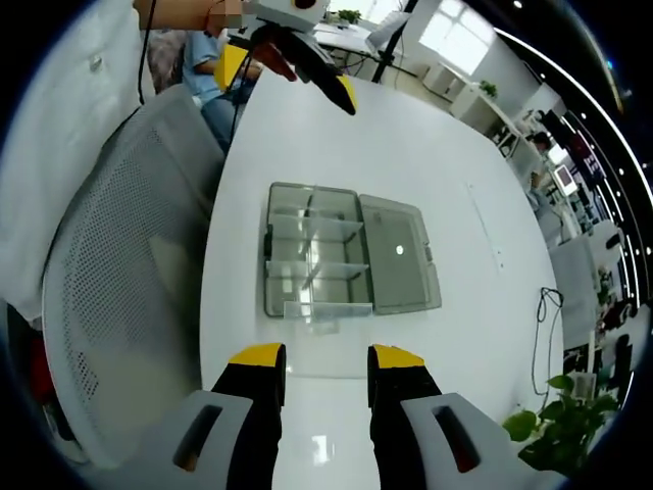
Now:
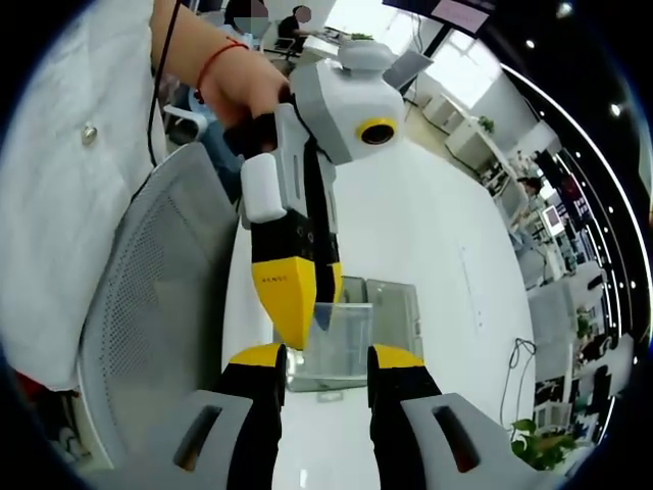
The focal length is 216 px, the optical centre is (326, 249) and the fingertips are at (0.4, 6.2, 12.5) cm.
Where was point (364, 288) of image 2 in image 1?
[358, 204]
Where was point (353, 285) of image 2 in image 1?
[344, 200]
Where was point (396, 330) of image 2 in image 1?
[402, 252]
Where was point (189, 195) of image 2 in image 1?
[173, 133]
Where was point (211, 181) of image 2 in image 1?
[197, 118]
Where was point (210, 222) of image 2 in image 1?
[195, 160]
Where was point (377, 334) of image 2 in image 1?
[379, 256]
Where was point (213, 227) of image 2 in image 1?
[198, 164]
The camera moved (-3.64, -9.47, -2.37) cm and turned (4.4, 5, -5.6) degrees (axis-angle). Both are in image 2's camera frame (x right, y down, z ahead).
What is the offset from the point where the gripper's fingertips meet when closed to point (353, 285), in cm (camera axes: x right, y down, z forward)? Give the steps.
Match in image 1: (344, 200)
Lens distortion: small
With the camera's turn undone = (344, 200) rotated by (-4.4, -5, 5.6) degrees = (329, 218)
Parallax in y = 218 − 285 = -67 px
Pixels from centre = 218 − 249 = -31 px
Depth = (focal length × move down − pixels from centre × move ahead) ÷ parallax = (216 × (-9.47) − (-31) × (-2.37)) ÷ (-67) = (-2045.52 − 73.47) ÷ (-67) = -2118.99 ÷ (-67) = 31.6 cm
Right of the camera = (x − centre x) × depth ÷ focal length = (353 − 326) × 31.6 ÷ 216 = 4.0 cm
Down from the camera = (y − centre y) × depth ÷ focal length = (285 − 249) × 31.6 ÷ 216 = 5.3 cm
Offset = (right, down, depth) − fingertips = (4.0, 5.3, 31.6) − (0.4, 6.2, 12.5) = (3.6, -0.9, 19.1) cm
Between the fingers? no
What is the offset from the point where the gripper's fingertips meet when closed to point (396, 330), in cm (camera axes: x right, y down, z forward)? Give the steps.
Match in image 1: (402, 252)
Lens distortion: too large to triangulate
Depth ≈ 32.6 cm
Right of the camera ≈ 11.4 cm
Down from the camera ≈ 13.3 cm
Offset = (right, down, depth) − fingertips = (11.4, 13.3, 32.6) − (0.4, 6.2, 12.5) = (11.0, 7.1, 20.1) cm
Between the fingers? no
